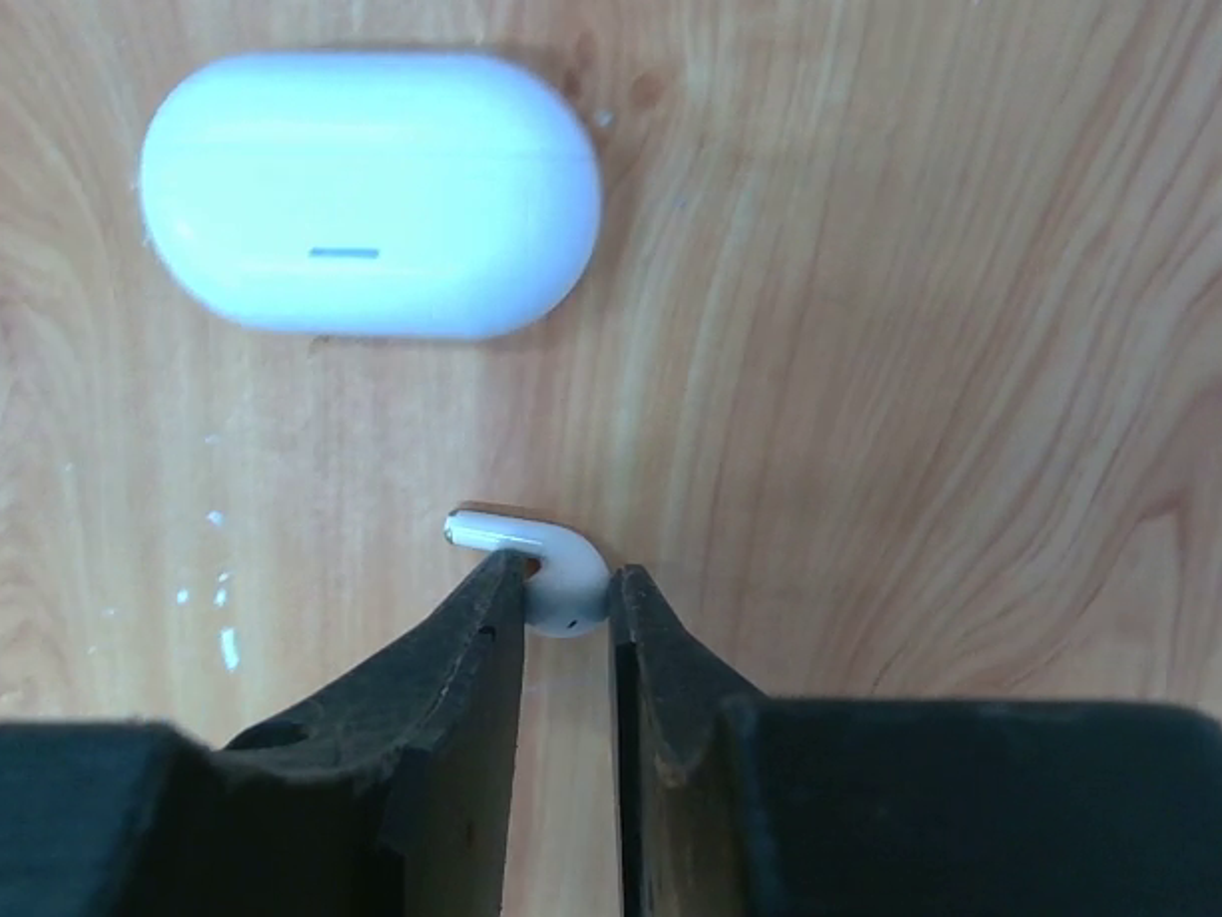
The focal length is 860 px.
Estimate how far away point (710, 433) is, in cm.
14.5
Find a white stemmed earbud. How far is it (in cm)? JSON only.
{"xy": [569, 583], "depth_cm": 15.2}
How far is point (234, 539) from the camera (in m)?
0.158
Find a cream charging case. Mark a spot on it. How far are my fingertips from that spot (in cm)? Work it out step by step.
Where the fingertips would meet: at (565, 577), depth ≈ 14.9 cm
Cream charging case: at (369, 184), depth ≈ 11.6 cm
Forward = object depth - fingertip depth = 11.6 - 14.9 = -3.3 cm
Right of the fingertips ≈ -2.5 cm
Down from the fingertips ≈ -5.7 cm
Straight-line distance = sqrt(forward^2 + right^2 + down^2) = sqrt((-3.3)^2 + (-2.5)^2 + (-5.7)^2) = 7.0 cm
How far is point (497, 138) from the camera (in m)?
0.115
